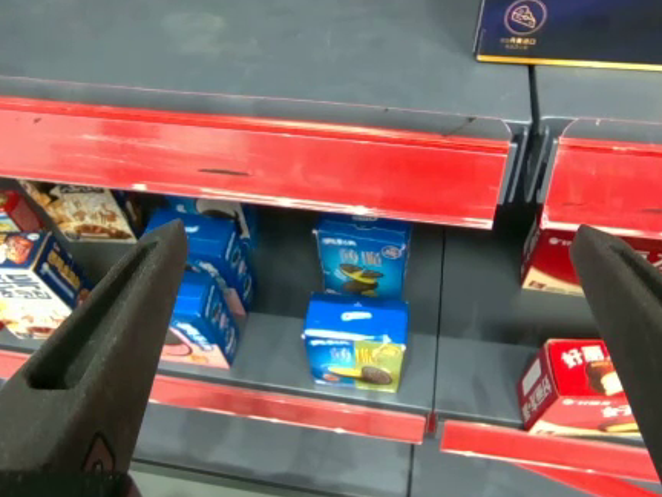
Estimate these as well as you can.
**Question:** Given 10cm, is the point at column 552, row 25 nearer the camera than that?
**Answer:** No

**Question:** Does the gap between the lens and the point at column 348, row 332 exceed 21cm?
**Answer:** Yes

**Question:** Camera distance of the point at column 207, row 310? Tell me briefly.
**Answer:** 49.6cm, roughly.

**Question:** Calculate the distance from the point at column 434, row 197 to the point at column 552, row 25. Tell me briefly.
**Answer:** The distance is about 8.8cm.

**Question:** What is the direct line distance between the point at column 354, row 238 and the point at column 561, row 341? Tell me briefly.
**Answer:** Roughly 22.9cm in a straight line.

